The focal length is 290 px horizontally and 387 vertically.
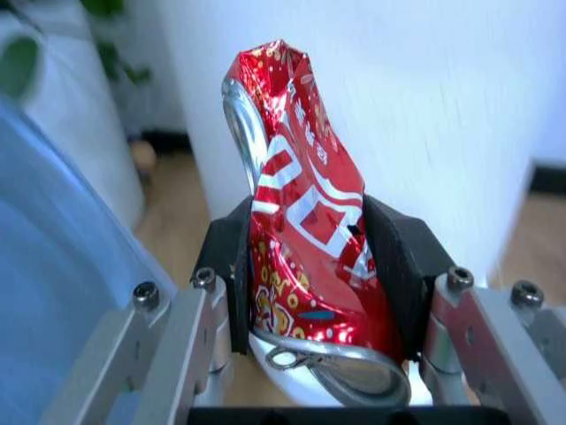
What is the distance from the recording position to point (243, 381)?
0.470 metres

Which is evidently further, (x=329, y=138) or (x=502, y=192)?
(x=502, y=192)

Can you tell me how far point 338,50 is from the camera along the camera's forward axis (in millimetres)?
179

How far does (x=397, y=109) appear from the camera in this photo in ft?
0.606

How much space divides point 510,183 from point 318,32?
174 mm

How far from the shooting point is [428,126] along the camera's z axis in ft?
0.617

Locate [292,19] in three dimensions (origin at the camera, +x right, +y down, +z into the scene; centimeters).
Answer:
(0.8, -9.5, 18.4)

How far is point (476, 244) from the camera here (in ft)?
0.783

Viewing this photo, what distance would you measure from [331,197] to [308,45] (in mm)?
96

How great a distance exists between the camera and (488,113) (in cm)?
18.7

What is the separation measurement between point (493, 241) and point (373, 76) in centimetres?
16.0

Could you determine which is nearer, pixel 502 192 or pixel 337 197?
pixel 337 197

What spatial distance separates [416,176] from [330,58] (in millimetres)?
88

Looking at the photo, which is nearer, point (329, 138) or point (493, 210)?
point (329, 138)

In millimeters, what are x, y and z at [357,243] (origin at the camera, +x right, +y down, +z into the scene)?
(33, 9, 123)

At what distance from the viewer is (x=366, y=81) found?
0.181 m

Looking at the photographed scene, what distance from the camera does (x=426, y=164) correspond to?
20.0 cm

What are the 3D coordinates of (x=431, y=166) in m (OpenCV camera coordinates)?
(0.106, -0.026, 0.200)

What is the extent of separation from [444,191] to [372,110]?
2.95 inches

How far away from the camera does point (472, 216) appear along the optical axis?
22.4cm
